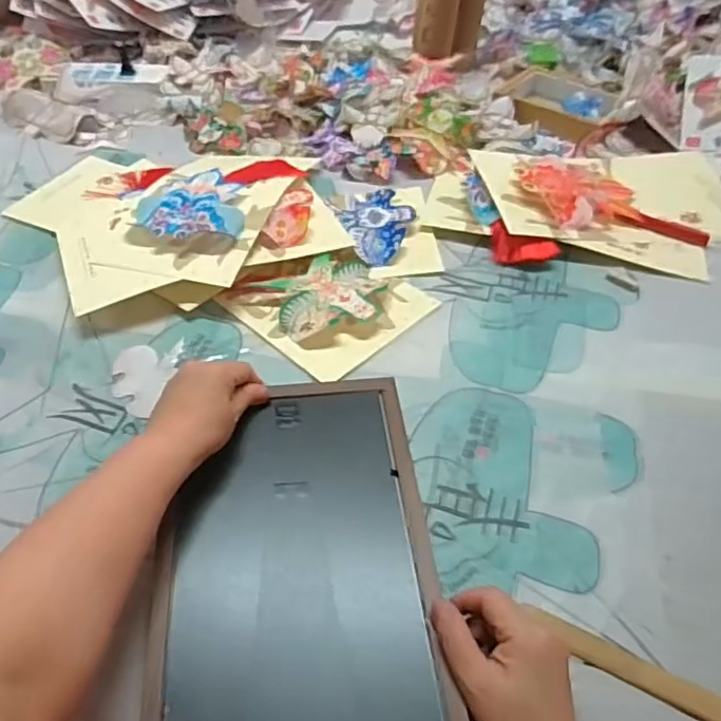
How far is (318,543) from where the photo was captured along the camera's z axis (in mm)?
451

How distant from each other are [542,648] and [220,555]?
220mm

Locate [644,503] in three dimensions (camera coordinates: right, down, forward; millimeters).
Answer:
(227, 117, 530)

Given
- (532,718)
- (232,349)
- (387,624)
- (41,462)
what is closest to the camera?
(532,718)

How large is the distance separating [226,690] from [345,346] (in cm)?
35.1

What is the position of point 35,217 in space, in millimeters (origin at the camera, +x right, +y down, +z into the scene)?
(-423, -184, 752)

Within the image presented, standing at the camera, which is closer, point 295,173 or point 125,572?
point 125,572

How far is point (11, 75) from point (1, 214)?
1.303ft

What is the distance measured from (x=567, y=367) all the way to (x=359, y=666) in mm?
372

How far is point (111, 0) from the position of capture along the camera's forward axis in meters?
1.05

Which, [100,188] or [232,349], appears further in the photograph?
[100,188]

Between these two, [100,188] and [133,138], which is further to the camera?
[133,138]

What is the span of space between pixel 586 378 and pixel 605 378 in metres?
0.02

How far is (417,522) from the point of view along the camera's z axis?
46.0 centimetres

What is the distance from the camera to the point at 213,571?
1.407 feet

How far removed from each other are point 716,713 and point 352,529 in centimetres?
26.2

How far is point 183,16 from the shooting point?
1118 mm

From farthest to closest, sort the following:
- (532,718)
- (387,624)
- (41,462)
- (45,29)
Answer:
(45,29), (41,462), (387,624), (532,718)

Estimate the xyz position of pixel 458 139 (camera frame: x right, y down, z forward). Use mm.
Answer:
(132, -310, 894)

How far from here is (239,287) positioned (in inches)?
27.12

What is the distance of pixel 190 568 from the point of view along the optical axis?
428 millimetres

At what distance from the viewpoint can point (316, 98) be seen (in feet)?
3.15

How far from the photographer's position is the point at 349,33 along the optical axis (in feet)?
3.85
